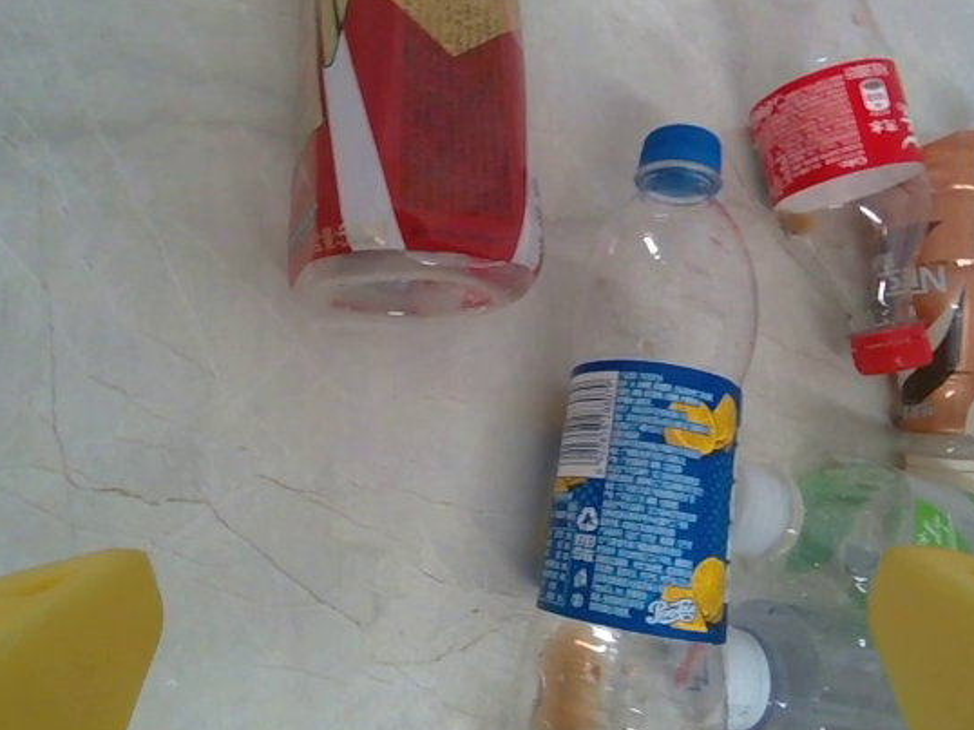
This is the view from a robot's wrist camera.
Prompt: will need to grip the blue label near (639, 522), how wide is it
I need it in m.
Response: about 0.052 m

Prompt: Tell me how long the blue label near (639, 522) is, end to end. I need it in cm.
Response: about 7.5 cm

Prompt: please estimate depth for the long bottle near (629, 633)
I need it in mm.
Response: about 208 mm

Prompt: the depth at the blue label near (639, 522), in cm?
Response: about 20.1 cm

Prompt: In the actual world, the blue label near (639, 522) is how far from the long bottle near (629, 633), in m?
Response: about 0.035 m

